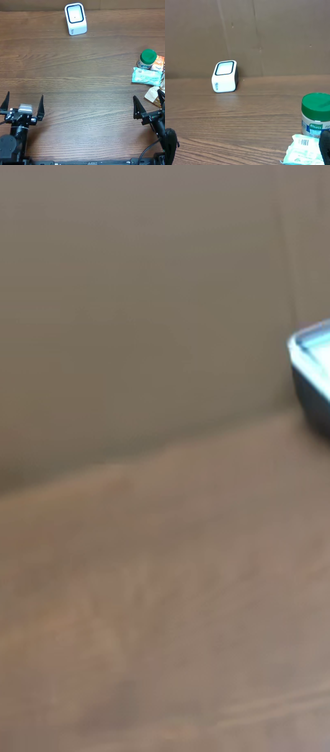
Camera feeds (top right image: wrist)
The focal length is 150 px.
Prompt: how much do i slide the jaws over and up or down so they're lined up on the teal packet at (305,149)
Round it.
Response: Right by 0.10 m, then down by 0.15 m.

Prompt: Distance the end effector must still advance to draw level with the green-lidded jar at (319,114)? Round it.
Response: 0.15 m.

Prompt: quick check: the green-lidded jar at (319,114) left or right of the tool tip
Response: Right.

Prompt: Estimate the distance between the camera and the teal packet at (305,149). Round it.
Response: 0.27 m.

